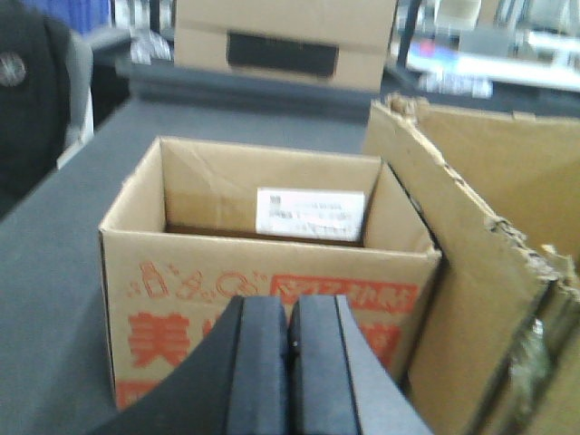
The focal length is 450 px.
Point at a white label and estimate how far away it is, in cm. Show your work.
Position in the image: (310, 213)
Edges: (256, 210), (363, 217)
Apparent span = √((363 − 256)² + (217 − 210)²) = 107 px
Real span ≈ 9.7 cm
Distance = focal length × real span / apparent span = 450 × 9.7 / 107 = 40.8 cm
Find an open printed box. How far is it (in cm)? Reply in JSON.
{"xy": [182, 300], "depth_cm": 27.1}
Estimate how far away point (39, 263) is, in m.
0.448
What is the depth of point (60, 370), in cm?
33.7
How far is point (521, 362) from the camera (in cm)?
20.9
